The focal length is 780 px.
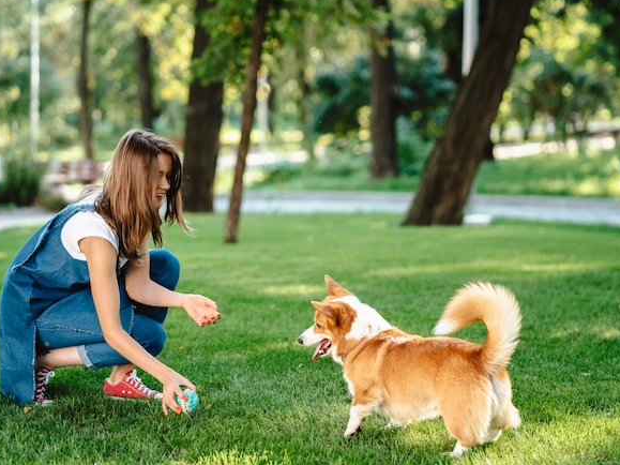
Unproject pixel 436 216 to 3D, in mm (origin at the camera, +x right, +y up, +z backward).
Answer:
(2170, 267, -13509)

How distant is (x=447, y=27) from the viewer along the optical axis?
25.1 meters

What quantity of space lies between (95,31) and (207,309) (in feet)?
122

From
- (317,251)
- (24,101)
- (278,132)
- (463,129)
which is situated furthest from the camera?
(278,132)

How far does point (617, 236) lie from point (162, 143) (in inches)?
401

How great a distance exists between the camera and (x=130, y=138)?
12.0 feet

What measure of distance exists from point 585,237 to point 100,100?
40.3 meters

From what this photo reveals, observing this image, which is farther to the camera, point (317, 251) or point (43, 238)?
point (317, 251)

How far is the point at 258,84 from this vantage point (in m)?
11.5

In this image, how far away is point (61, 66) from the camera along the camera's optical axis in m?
45.0

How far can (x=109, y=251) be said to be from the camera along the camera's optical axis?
3.58 meters

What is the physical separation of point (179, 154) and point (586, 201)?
17017mm

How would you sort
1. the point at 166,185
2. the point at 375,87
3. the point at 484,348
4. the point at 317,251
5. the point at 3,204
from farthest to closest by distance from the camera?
the point at 375,87 > the point at 3,204 > the point at 317,251 > the point at 166,185 > the point at 484,348

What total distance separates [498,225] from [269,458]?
11.6 metres

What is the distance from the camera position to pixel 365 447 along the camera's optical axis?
11.4ft

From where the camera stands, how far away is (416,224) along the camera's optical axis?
13581mm

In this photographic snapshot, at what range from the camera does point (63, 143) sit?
174 ft

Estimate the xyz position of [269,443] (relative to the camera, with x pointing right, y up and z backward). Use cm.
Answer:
(-18, -94, -348)

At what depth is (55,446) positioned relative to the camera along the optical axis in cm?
340

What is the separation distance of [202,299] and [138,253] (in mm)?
500

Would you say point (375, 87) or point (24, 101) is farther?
point (24, 101)

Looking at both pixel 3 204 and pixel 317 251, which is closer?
pixel 317 251

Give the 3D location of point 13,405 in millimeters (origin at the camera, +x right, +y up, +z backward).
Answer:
(-1497, -873, -3928)
